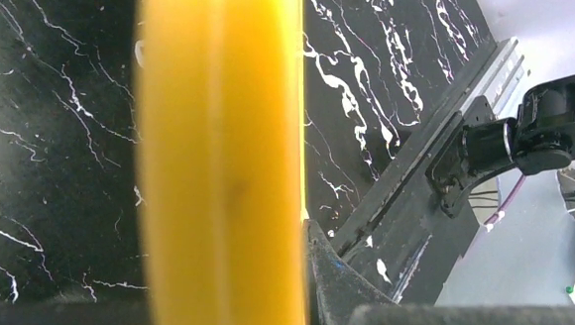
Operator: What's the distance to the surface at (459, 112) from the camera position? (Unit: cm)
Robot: 55.2
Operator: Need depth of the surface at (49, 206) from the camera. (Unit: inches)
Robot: 9.5
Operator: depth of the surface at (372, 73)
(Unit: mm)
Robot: 454
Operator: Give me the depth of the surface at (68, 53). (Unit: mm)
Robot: 264
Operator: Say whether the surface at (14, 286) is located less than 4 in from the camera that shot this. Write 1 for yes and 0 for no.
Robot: 0
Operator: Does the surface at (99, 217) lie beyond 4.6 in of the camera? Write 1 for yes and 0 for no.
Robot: 1
